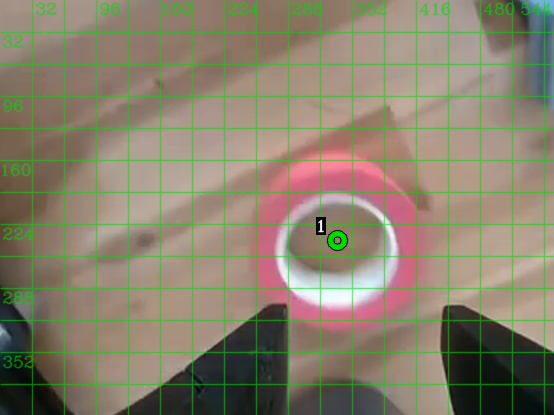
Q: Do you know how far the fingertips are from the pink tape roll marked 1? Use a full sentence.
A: The pink tape roll marked 1 lies roughly 0.105 m from the fingertips.
